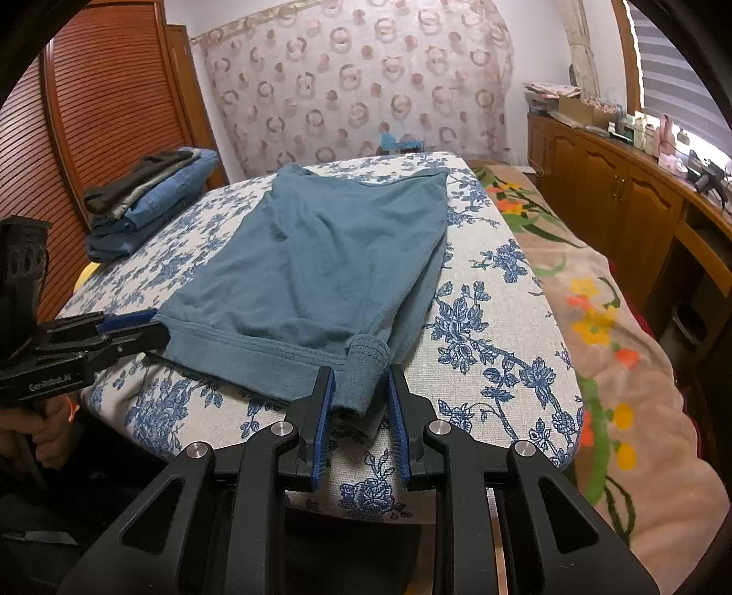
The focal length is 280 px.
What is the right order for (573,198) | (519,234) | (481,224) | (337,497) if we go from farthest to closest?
(573,198), (519,234), (481,224), (337,497)

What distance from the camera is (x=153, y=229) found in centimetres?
38.8

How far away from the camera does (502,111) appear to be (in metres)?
1.469

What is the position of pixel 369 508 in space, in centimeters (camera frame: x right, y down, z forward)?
(0.5, 8.4, 9.4)

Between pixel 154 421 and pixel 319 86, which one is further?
pixel 319 86

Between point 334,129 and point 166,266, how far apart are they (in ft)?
6.518

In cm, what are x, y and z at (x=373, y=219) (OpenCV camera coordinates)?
(1.2, -7.2, 23.3)

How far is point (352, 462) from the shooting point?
10.5 cm

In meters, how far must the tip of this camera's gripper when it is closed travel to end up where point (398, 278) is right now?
0.070

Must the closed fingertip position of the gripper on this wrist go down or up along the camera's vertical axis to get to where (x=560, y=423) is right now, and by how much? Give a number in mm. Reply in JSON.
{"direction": "down", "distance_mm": 18}

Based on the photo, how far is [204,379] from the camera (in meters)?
0.150

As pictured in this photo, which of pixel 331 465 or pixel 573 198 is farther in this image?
pixel 573 198

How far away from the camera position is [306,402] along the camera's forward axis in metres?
0.090

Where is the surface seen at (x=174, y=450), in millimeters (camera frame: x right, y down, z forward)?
(-101, 81, 115)

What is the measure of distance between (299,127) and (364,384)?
2247mm

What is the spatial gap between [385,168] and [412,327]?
0.310m

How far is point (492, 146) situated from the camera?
1.663 meters

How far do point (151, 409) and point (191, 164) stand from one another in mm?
493

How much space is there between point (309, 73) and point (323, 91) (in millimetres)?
192

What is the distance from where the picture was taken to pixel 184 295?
0.187 meters

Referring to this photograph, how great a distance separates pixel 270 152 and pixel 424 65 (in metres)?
1.374

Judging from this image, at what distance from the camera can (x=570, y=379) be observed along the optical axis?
0.358 feet

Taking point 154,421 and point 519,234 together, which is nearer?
point 154,421

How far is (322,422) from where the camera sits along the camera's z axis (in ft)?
0.266

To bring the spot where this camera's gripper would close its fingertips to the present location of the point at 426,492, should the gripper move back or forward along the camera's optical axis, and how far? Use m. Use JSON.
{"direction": "back", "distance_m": 0.038}

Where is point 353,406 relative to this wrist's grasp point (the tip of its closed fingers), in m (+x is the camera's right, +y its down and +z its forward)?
(-0.003, 0.000, -0.033)

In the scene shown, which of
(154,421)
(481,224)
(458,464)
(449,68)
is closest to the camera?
(458,464)
